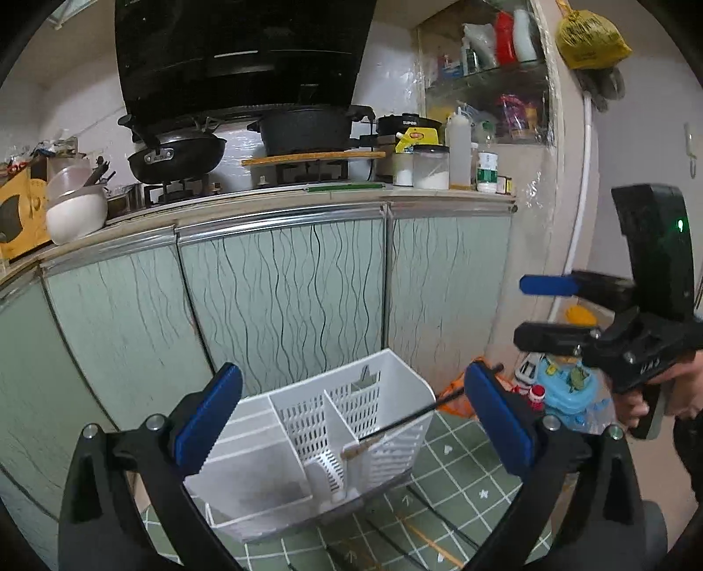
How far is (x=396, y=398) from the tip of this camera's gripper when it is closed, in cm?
18.3

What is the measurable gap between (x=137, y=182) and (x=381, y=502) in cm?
114.1

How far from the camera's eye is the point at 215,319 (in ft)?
1.77

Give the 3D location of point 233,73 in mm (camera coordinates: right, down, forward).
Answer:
(-408, -755, 636)

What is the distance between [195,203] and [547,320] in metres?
0.99

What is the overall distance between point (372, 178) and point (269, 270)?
2.176 ft

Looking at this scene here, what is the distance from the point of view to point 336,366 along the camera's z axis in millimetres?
696

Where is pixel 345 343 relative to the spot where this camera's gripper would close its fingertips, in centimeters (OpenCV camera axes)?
(-1.5, 9.5, 54.4)

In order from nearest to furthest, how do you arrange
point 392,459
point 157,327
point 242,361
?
point 392,459
point 157,327
point 242,361

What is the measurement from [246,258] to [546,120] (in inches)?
33.13

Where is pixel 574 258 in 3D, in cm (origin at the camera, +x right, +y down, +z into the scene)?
(66.5, -10.0, 59.5)

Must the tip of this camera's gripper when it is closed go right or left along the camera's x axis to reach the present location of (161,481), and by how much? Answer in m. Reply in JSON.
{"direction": "left", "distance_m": 0.046}

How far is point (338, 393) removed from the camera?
270mm

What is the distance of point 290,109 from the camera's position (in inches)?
24.11

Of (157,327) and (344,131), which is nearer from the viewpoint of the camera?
(157,327)

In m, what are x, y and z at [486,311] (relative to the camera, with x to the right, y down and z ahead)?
(0.438, 0.063, 0.800)

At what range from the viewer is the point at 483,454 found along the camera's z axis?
0.32 meters

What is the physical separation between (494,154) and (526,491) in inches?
32.66

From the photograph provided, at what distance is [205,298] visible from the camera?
0.52 metres

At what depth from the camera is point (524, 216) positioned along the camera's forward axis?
2.159 ft

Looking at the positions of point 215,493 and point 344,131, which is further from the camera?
point 344,131

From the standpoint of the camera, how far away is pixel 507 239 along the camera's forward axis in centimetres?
71.8

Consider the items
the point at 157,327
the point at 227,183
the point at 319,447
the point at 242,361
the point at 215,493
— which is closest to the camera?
the point at 215,493

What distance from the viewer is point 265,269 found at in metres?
0.54

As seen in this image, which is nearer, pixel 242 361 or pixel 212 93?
pixel 242 361

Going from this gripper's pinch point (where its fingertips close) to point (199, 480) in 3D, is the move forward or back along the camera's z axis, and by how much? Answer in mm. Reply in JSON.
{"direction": "forward", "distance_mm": 22}

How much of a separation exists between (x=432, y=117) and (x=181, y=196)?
1.05 meters
